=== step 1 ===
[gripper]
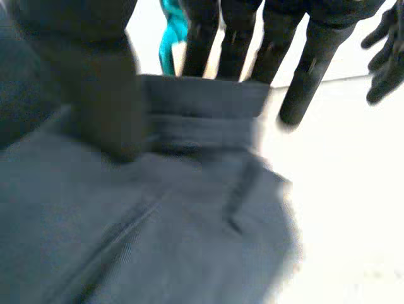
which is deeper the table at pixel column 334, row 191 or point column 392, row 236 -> The table at pixel column 334, row 191
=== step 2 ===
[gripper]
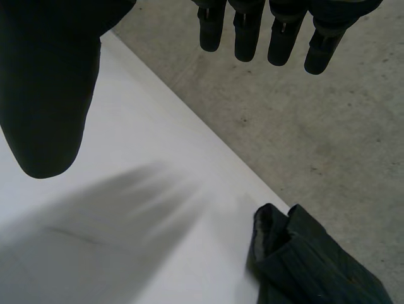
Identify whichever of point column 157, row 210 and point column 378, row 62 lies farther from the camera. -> Point column 378, row 62
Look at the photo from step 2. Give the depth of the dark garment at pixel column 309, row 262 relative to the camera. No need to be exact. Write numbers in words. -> Nine inches
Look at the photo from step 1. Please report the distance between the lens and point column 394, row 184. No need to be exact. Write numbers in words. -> Twenty-four inches
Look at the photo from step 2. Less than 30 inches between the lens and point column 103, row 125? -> Yes
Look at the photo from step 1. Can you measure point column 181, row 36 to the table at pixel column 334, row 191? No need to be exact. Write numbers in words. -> Twenty-one inches
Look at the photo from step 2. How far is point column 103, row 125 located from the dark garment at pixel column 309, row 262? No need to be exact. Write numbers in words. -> Eleven inches
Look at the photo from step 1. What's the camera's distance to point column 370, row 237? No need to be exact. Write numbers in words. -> Twenty-two inches
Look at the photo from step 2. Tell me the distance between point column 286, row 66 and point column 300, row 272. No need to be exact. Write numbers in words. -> Nineteen inches
